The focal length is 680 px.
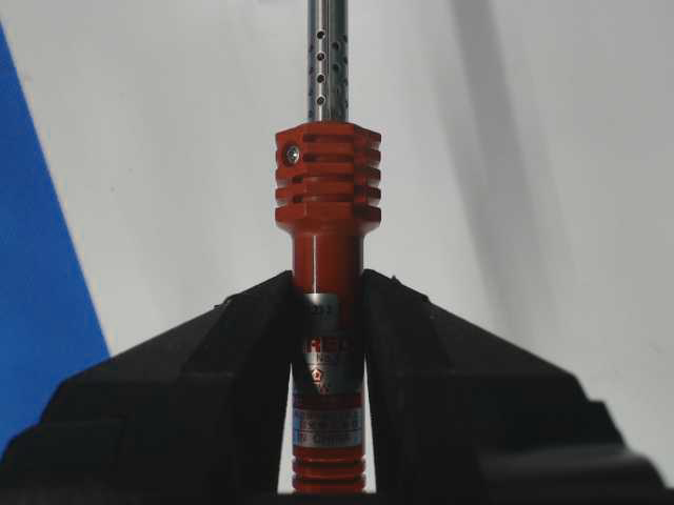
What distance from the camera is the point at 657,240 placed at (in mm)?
238

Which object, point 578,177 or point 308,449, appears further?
point 578,177

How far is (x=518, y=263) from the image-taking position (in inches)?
9.48

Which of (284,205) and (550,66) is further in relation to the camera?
(550,66)

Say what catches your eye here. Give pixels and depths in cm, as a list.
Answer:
- soldering iron (328,194): 14.8 cm

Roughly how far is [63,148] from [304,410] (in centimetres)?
14.4

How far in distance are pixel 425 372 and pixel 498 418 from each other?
0.042 ft

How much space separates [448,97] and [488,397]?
0.168 m

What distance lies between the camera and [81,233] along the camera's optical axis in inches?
9.54

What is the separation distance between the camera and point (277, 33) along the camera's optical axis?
22.9 centimetres

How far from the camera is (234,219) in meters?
0.240

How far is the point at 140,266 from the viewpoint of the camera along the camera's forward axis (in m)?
0.244

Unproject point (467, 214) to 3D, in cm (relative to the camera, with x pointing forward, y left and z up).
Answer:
(23.8, -4.7, 1.7)

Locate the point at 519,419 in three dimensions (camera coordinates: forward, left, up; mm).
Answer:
(77, -21, -18)

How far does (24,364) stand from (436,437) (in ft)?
0.750

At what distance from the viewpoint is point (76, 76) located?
233 mm

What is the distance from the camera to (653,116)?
0.231 metres
